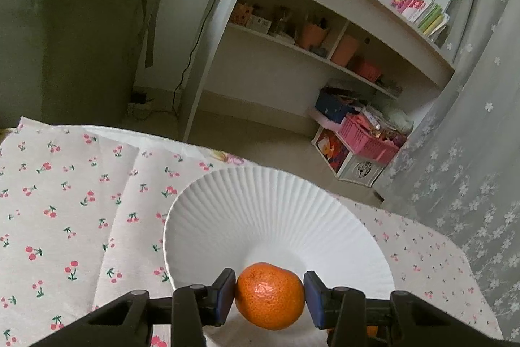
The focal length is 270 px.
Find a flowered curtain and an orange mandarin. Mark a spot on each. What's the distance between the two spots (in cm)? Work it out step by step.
Flowered curtain: pixel (494, 147), depth: about 65.5 cm
Orange mandarin: pixel (268, 301), depth: about 13.4 cm
Offset across the image: about 81.2 cm
Depth offset = 65.5 - 13.4 = 52.1 cm
Straight-line distance = sqrt(offset across the image^2 + depth offset^2) = sqrt(81.2^2 + 52.1^2) = 96.5 cm
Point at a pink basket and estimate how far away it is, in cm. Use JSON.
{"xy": [367, 140], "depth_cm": 105.0}
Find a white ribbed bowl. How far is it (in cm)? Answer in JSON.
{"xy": [277, 201], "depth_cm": 27.3}
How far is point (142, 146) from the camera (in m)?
0.291
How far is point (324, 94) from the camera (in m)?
1.217
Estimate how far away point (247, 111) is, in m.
1.244
